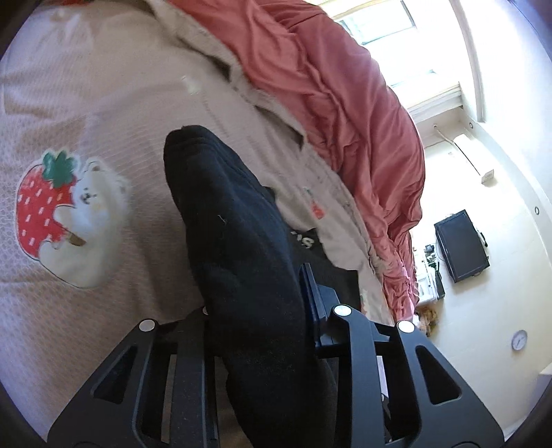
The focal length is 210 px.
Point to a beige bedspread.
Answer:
(102, 102)

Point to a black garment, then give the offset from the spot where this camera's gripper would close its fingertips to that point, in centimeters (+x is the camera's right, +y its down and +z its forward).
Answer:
(238, 241), offset (-1.5, -2.6, -4.5)

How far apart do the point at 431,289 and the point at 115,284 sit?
222.5cm

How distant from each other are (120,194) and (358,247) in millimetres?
665

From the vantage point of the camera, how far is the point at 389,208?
811mm

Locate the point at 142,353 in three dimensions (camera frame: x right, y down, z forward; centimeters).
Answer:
(-4.6, 4.6, 5.1)

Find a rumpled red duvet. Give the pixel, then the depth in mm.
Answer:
(338, 102), 461 mm

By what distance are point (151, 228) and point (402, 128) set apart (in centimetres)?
69.9

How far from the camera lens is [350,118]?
1.639 ft

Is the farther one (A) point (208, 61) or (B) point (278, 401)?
(A) point (208, 61)

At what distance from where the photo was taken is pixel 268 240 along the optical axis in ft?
0.32

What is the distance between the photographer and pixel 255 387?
58 millimetres

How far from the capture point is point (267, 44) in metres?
0.32

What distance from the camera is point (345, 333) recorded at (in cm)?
7.1

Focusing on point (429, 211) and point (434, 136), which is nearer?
point (429, 211)

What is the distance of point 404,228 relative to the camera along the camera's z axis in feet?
3.00

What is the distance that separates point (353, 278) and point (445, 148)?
11.420 ft

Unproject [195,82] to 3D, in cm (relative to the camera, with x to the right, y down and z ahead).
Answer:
(-11.1, -19.1, 23.5)

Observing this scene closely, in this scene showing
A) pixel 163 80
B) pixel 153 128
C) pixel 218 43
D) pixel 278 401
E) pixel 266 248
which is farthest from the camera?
pixel 218 43

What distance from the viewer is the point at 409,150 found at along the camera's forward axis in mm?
590

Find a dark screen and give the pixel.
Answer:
[461, 245]
